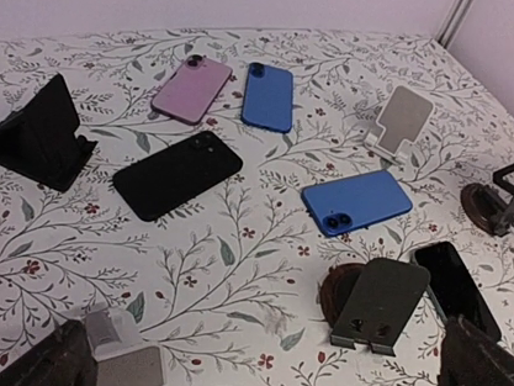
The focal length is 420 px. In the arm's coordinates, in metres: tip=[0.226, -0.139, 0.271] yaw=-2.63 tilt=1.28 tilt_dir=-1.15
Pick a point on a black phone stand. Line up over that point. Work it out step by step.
Black phone stand: at (35, 144)
Spot straight below the gripper: below the picture
Offset right in the picture ≈ -0.171 m
Offset up in the picture ≈ 0.226 m
Picture right, in the arm's axes = (cos(yaw), sin(yaw)) = (cos(-2.63), sin(-2.63)) = (-0.872, -0.490)
Picture up, in the arm's axes = (-sin(yaw), cos(yaw)) = (0.490, -0.872)
Move = offset right * picture right + offset up * picture up = -0.171 * (-0.872, -0.490) + 0.226 * (0.490, -0.872) = (0.260, -0.113) m
New position = tip + move = (0.226, -0.139) + (0.260, -0.113) = (0.486, -0.252) m
Distance to move = sqrt(0.260^2 + (-0.113)^2) = 0.283 m
Lined up before moving (within 0.02 m)? 0.283 >= 0.02, so no
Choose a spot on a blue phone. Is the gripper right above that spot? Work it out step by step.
Blue phone: at (349, 204)
Spot straight below the gripper: below the picture
Offset right in the picture ≈ 0.179 m
Offset up in the picture ≈ 0.277 m
Picture right, in the arm's axes = (cos(yaw), sin(yaw)) = (cos(-2.63), sin(-2.63)) = (-0.872, -0.490)
Picture up, in the arm's axes = (-sin(yaw), cos(yaw)) = (0.490, -0.872)
Move = offset right * picture right + offset up * picture up = 0.179 * (-0.872, -0.490) + 0.277 * (0.490, -0.872) = (-0.020, -0.329) m
New position = tip + move = (0.226, -0.139) + (-0.020, -0.329) = (0.206, -0.468) m
Distance to move = sqrt((-0.020)^2 + (-0.329)^2) = 0.330 m
Lined up (within 0.02 m)? 0.330 >= 0.02, so no
